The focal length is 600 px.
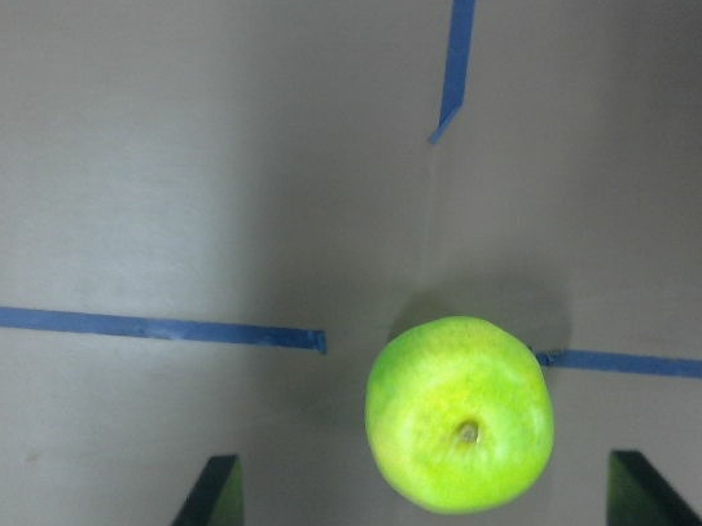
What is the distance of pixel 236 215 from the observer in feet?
0.92

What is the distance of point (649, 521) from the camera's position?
0.12 metres

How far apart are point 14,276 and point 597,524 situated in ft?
1.05

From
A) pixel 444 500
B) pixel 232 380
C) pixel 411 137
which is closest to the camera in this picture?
pixel 444 500

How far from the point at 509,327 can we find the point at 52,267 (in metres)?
0.22

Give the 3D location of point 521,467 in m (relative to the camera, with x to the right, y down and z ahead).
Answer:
(0.068, 0.081, 0.238)

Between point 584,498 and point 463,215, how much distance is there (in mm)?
165

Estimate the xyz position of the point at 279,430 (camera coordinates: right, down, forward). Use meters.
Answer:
(-0.036, 0.084, 0.305)

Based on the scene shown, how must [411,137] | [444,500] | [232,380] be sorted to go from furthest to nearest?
[232,380] → [411,137] → [444,500]

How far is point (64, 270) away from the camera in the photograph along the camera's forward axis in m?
0.29

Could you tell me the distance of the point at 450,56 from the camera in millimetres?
265

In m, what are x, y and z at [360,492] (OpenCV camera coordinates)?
(0.005, 0.119, 0.313)

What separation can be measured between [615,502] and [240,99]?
214 millimetres

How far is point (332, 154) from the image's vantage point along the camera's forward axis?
274 mm

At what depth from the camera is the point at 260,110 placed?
0.887 feet

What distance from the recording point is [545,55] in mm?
264

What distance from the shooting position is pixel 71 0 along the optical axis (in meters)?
0.26

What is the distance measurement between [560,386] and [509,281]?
6.1 centimetres

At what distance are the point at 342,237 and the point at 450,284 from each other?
57mm

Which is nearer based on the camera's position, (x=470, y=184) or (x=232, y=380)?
(x=470, y=184)

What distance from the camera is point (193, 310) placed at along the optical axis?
29.1cm

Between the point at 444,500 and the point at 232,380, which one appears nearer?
the point at 444,500

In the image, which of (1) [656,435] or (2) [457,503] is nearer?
(2) [457,503]
